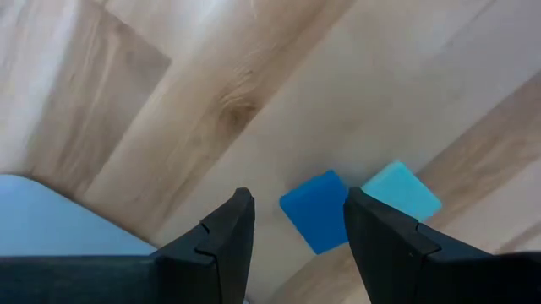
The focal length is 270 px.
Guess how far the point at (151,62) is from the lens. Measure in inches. 4.8
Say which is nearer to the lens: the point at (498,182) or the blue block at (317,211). blue block at (317,211)
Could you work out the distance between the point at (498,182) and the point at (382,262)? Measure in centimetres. 13.2
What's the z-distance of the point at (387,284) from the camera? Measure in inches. 2.8
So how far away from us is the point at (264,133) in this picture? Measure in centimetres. 13.8
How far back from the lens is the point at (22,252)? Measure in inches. 3.5
